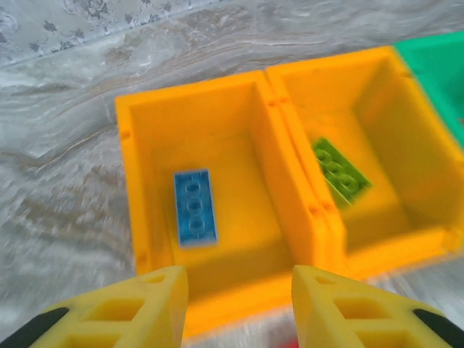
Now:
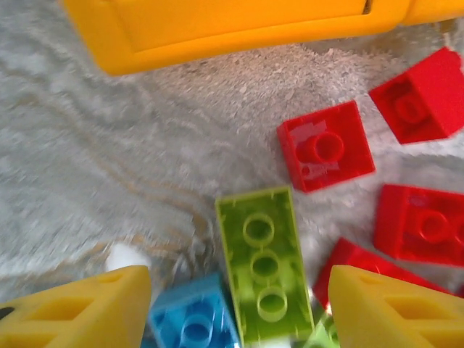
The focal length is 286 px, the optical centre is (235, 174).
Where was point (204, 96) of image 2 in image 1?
[223, 337]
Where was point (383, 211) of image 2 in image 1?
out of view
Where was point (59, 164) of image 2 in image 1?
out of view
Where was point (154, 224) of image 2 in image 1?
out of view
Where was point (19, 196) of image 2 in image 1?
out of view
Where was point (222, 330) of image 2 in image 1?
out of view
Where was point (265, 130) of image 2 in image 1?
out of view
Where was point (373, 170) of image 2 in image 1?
out of view
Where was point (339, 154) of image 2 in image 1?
out of view
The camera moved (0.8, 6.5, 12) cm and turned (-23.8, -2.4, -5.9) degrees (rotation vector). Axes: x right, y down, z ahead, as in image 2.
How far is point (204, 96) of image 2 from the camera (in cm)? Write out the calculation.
In image 1: (223, 337)
Lens distortion: small
With the camera's turn undone = (223, 337) rotated by (23.8, 2.4, 5.9) degrees = (227, 202)
Shift in y = 202 - 96 = 106 px
Pixels from centre = 202 - 174 = 28 px
Depth = (focal length × move down - pixels from centre × move ahead) / shift = (286 × 6.5 - 28 × 12) / 106 = (1859 - 336) / 106 = 1523 / 106 = 14.4 cm
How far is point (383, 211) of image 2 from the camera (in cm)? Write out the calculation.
In image 1: out of view, so can't triangulate
Depth ≈ 13.6 cm
